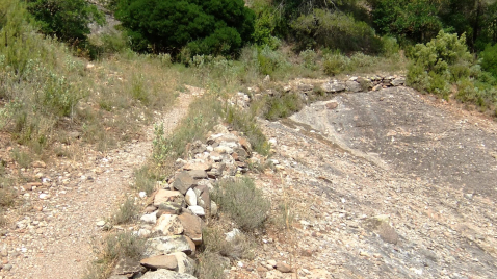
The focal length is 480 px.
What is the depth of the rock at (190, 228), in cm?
445.7
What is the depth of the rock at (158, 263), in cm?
381.5
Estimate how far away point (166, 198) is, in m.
4.852
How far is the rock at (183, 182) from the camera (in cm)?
518.8
